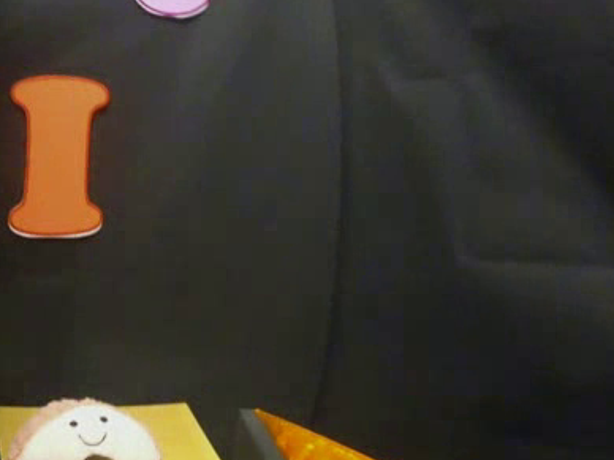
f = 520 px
**Question:** how far away is the point at [45, 266] from the pink plush toy at [84, 452]
(Unit: cm) Just the number.
**Answer:** 39.7

**Question:** how far away is the point at [298, 90] from the point at [447, 79]
(Unit: cm) Just the number.
**Answer:** 30.7

**Question:** how far away is the point at [397, 8] from the point at [197, 43]
(Unit: cm) Just the number.
**Answer:** 44.3

**Question:** how far away is the point at [369, 234] from the point at [79, 180]
(Unit: cm) Just the number.
**Answer:** 57.5

